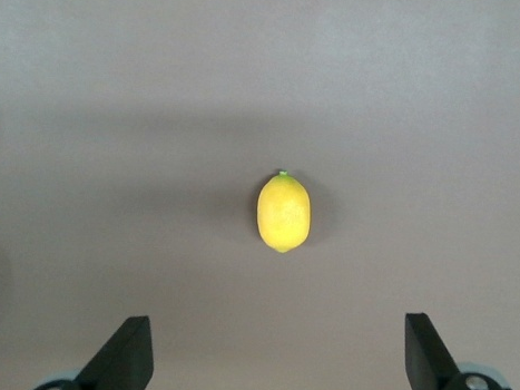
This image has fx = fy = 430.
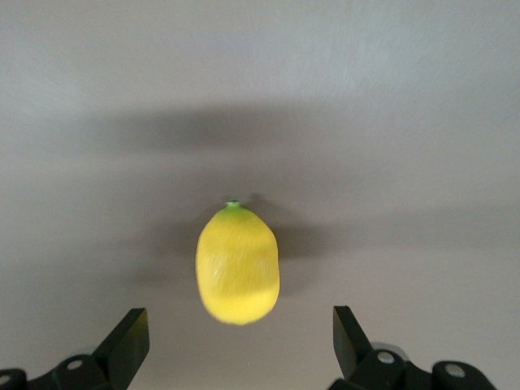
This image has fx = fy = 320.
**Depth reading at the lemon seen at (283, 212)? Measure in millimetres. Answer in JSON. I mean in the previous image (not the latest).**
{"estimate_mm": 469}

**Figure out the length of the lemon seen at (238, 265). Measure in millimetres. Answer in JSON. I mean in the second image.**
{"estimate_mm": 93}

